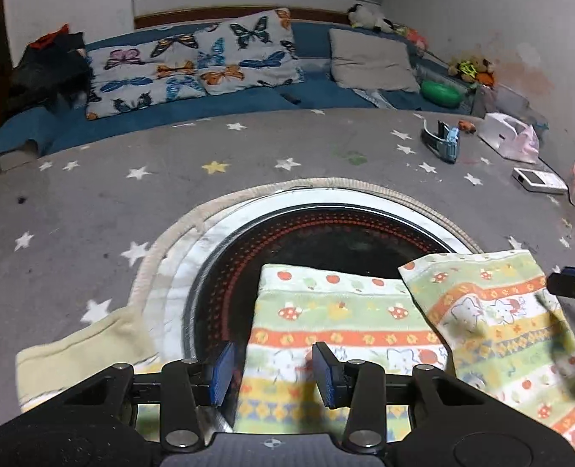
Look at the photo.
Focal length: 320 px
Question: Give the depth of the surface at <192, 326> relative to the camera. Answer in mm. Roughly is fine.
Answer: Somewhere near 189 millimeters.

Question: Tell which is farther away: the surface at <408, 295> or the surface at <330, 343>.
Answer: The surface at <408, 295> is deeper.

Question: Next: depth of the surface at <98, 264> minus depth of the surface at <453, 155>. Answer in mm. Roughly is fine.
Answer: Depth difference is -167 millimeters.

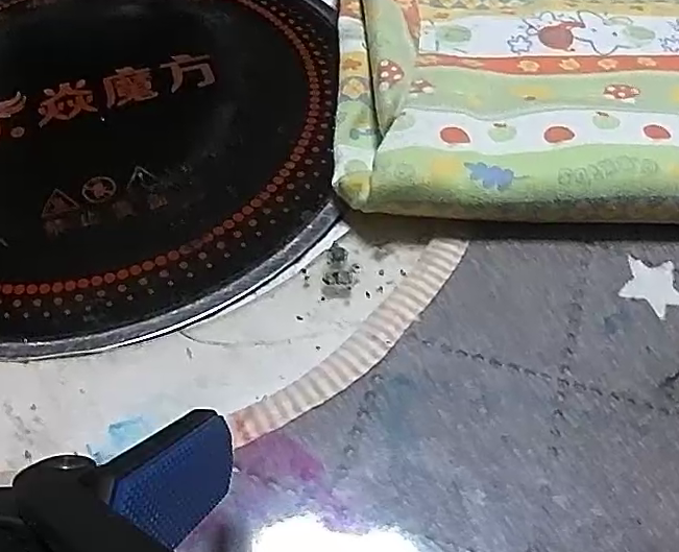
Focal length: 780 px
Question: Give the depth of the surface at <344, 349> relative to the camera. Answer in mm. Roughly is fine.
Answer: Somewhere near 221 millimeters.

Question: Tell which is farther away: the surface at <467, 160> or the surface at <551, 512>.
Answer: The surface at <467, 160> is deeper.

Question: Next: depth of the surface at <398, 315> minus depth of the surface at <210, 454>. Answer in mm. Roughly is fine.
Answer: Depth difference is 92 millimeters.

